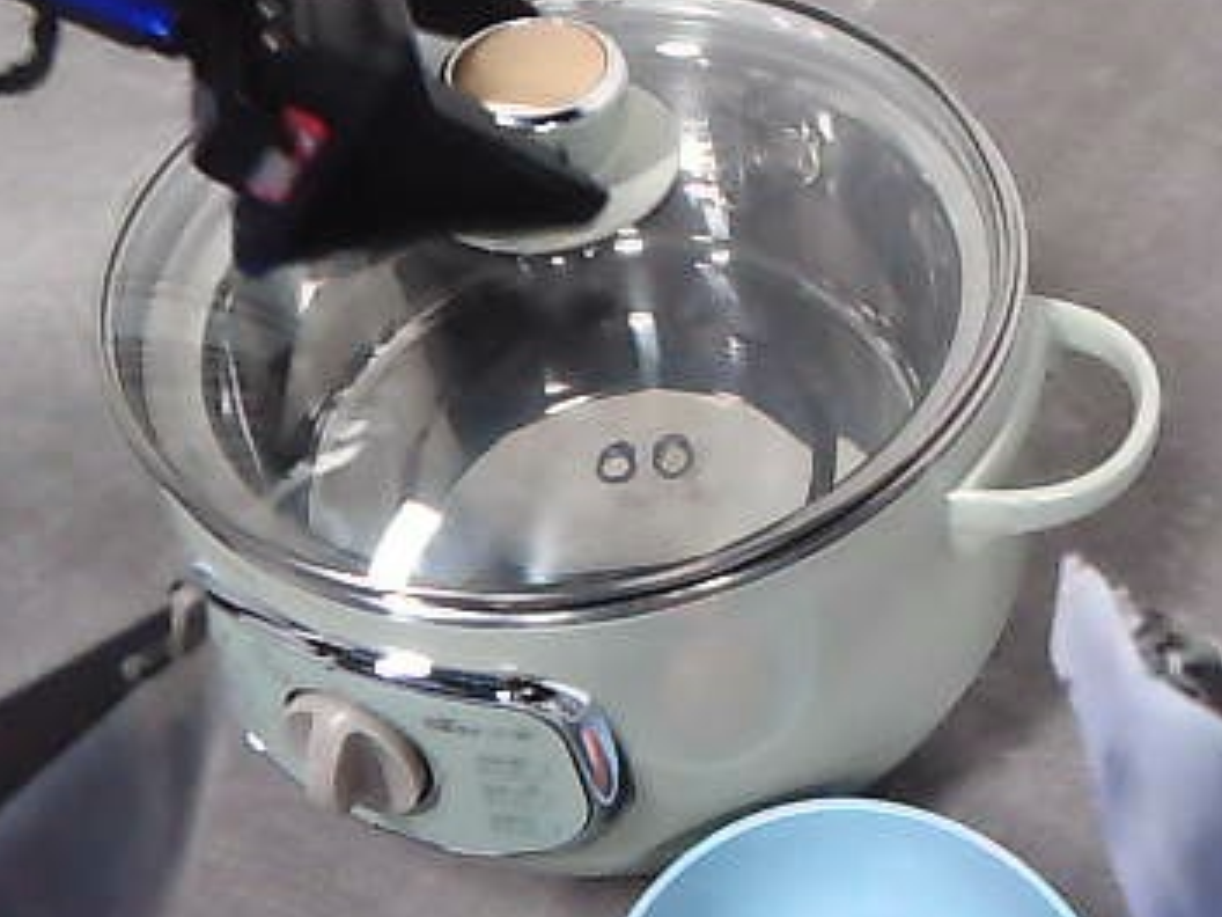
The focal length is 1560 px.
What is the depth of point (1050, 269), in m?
0.585
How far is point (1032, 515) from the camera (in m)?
0.363
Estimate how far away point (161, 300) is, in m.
0.432
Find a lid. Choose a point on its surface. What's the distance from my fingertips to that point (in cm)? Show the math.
Where the fingertips would meet: pixel (654, 637), depth ≈ 13.4 cm
Lid: pixel (456, 428), depth ≈ 50.8 cm
Forward = object depth − fingertip depth = 50.8 − 13.4 = 37.4 cm
Right of the fingertips ≈ -6.5 cm
Down from the fingertips ≈ 0.4 cm
Total distance = √(forward² + right² + down²) = √(37.4² + (-6.5)² + 0.4²) = 38.0 cm
